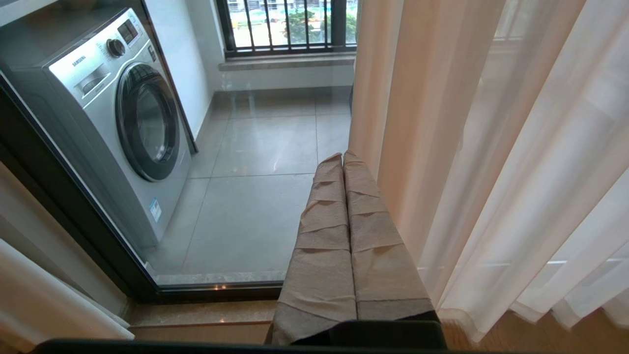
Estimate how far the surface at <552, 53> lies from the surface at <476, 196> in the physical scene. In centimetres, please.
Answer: 26.6 centimetres
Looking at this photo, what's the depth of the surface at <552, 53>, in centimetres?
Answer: 39.7 centimetres
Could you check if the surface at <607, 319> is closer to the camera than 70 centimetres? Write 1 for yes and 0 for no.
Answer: 0
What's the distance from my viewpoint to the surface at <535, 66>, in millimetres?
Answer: 412 millimetres
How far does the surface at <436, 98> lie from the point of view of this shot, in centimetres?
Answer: 45.8 centimetres
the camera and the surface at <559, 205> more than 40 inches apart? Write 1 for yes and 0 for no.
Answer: 0
